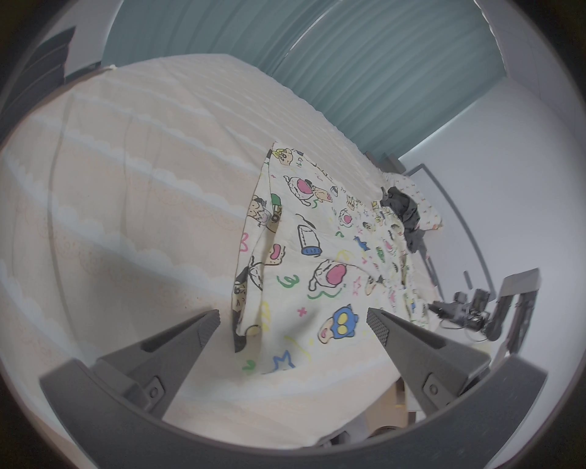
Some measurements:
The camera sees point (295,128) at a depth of 42.5 cm.
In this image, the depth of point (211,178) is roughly 15.6 cm.
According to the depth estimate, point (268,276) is 12.3 cm from the camera.
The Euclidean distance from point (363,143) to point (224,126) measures 176.4 cm.
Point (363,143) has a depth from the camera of 150.3 cm.
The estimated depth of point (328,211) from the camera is 27.3 cm.
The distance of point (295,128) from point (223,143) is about 31.8 cm.
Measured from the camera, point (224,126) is 21.4 cm away.
